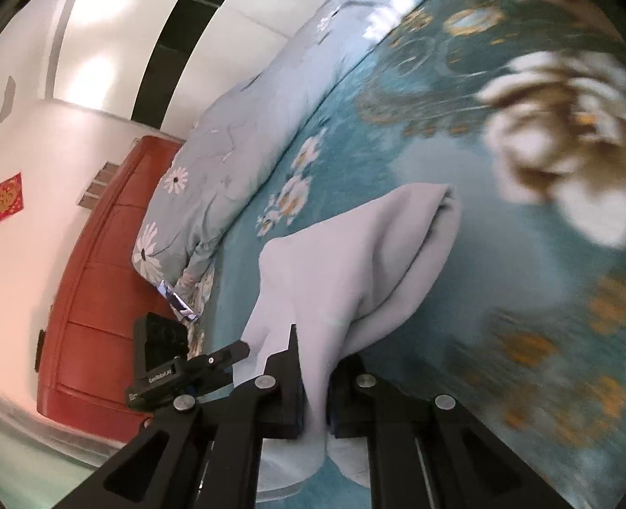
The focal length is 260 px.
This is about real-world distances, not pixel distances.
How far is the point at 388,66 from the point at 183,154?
1070mm

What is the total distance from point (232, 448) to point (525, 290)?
137 millimetres

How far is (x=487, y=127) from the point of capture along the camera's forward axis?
0.133m

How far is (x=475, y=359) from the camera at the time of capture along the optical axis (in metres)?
0.106

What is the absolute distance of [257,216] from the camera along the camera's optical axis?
0.502m

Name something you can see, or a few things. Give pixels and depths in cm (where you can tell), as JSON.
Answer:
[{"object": "light blue floral quilt", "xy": [235, 144]}, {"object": "red wooden headboard", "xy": [100, 291], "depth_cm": 77.6}]

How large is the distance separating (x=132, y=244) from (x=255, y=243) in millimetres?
867

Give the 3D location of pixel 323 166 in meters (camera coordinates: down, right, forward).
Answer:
(-0.116, 0.014, 0.328)

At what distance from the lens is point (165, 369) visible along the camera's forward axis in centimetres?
18.9

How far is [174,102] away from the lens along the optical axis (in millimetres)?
1423

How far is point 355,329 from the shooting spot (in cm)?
9.4

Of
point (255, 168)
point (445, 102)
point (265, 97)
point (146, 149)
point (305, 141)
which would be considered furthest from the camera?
point (146, 149)

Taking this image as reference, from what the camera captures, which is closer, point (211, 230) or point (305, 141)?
point (305, 141)

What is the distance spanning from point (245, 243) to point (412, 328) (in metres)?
0.414

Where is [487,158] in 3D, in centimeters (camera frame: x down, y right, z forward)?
(-6.4, 11.3, 13.2)

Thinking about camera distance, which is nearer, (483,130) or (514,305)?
(514,305)

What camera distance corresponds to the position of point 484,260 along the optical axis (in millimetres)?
121

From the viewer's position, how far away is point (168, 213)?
0.828 meters
